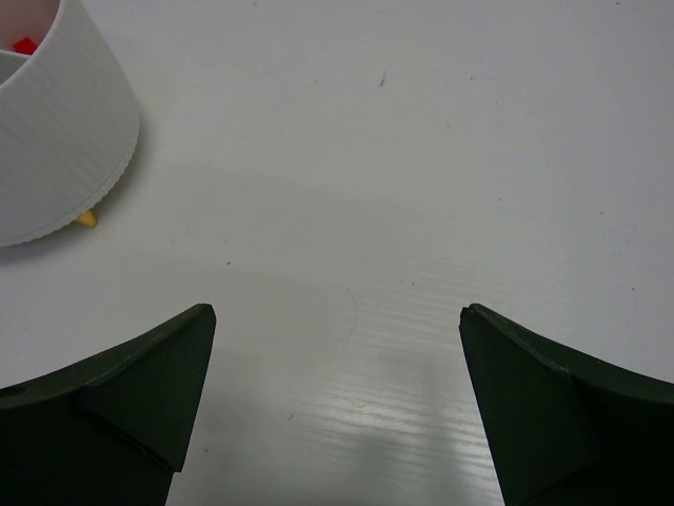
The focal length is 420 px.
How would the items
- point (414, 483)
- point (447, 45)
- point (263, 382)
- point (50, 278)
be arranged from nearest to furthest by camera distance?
1. point (414, 483)
2. point (263, 382)
3. point (50, 278)
4. point (447, 45)

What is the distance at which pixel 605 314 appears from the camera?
20.7 centimetres

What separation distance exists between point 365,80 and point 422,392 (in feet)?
0.686

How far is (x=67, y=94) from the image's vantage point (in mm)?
187

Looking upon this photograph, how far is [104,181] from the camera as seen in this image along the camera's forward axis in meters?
0.228

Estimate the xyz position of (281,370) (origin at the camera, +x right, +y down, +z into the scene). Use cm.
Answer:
(-3.1, 5.5, 20.3)

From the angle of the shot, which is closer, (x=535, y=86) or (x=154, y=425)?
(x=154, y=425)

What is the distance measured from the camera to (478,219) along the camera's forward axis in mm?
234

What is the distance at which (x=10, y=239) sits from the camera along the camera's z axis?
21.3cm

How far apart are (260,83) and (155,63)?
86 millimetres

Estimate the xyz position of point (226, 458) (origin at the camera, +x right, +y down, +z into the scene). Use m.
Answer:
(-0.053, 0.091, 0.187)

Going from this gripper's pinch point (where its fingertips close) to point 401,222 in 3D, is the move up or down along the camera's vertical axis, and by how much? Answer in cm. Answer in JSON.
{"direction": "up", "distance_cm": 4.2}

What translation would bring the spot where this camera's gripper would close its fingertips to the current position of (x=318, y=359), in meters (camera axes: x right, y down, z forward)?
(-0.010, 0.028, 0.055)

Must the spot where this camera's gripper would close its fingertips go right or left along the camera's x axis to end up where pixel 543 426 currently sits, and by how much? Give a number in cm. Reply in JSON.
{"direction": "right", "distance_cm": 4.7}

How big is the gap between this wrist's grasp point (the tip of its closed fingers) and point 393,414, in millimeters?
71

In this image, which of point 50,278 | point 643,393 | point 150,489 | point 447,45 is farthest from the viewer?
point 447,45

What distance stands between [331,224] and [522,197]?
0.112 metres

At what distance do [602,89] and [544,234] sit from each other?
125 millimetres

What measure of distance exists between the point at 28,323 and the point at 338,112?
21.8 centimetres

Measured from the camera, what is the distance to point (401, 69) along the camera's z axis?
29.0 cm

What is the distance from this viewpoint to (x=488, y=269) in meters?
0.221

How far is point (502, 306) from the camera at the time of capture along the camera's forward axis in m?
0.211

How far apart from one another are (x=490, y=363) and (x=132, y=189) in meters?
0.232

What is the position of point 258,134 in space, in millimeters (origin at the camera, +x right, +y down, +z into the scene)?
(-56, -81, 270)

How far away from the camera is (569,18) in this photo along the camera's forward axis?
305 mm

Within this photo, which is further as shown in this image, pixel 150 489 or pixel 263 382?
pixel 263 382

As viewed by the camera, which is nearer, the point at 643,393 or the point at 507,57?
the point at 643,393
